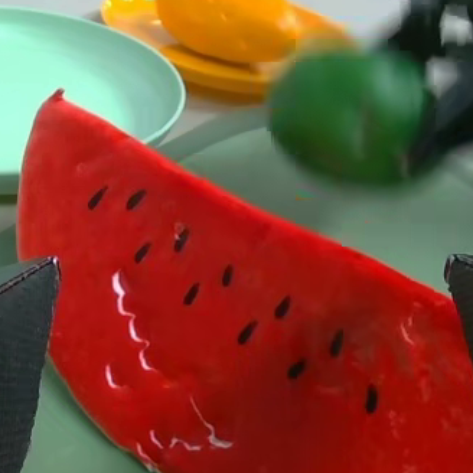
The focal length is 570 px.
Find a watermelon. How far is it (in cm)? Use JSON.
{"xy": [279, 374], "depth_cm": 12.9}
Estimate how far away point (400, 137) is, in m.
0.177
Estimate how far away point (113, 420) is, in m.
0.153
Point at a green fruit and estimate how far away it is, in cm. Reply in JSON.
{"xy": [349, 107], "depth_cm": 17.8}
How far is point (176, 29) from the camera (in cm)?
38.2
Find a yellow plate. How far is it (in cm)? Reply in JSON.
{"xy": [127, 10], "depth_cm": 43.7}
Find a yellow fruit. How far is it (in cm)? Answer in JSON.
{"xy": [221, 13], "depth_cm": 36.5}
